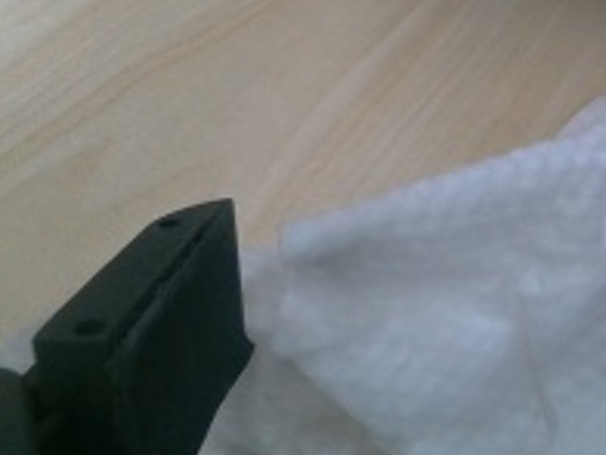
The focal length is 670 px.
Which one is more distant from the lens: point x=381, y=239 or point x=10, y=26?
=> Probably point x=10, y=26.
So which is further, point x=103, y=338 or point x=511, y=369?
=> Point x=511, y=369, it's more distant.
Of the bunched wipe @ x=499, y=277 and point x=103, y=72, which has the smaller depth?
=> The bunched wipe @ x=499, y=277 is the nearer one.
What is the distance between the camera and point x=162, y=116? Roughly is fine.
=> Its depth is about 152 mm.
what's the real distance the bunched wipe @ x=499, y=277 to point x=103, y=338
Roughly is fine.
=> 57 mm or so.
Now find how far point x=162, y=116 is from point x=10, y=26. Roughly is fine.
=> roughly 44 mm
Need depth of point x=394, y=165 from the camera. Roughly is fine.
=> Estimated at 145 mm.
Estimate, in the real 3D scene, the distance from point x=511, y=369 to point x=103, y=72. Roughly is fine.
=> Straight line: 112 mm.
